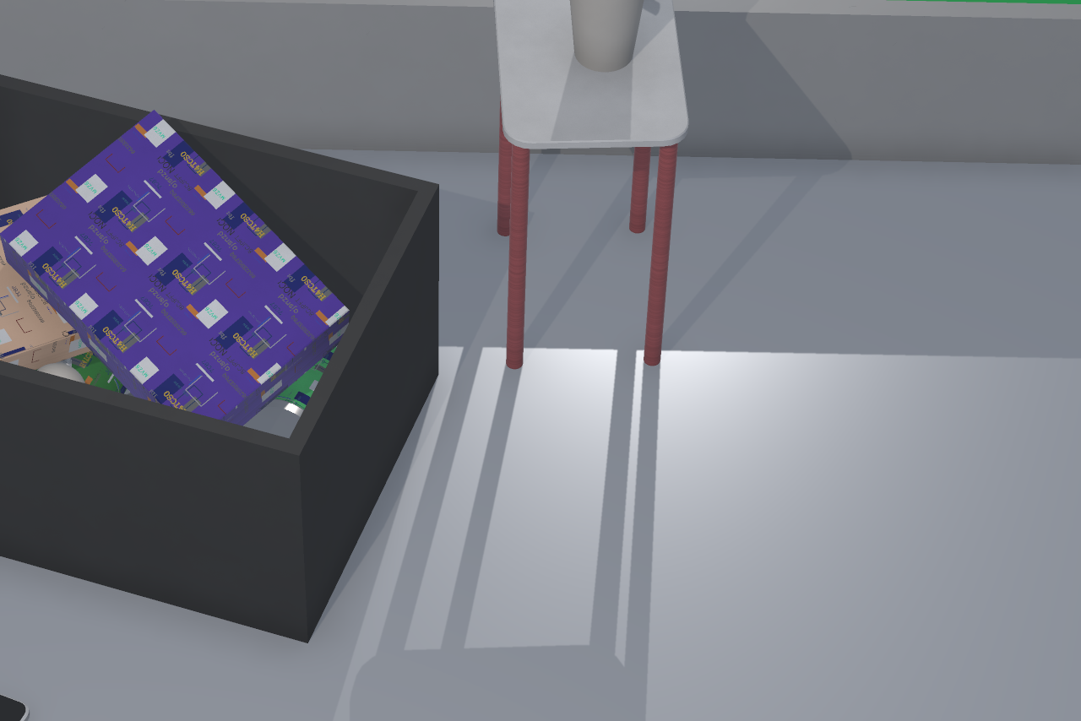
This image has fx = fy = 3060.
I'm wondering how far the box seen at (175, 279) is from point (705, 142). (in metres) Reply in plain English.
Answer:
The 3D distance between point (705, 142) and the box seen at (175, 279) comes to 0.62 metres.
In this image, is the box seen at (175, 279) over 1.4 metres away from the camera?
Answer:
yep
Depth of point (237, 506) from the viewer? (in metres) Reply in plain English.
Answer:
Measured from the camera, point (237, 506) is 2.27 metres away.
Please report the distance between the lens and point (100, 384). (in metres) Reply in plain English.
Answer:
Relative to the camera, point (100, 384) sits at a depth of 2.41 metres.
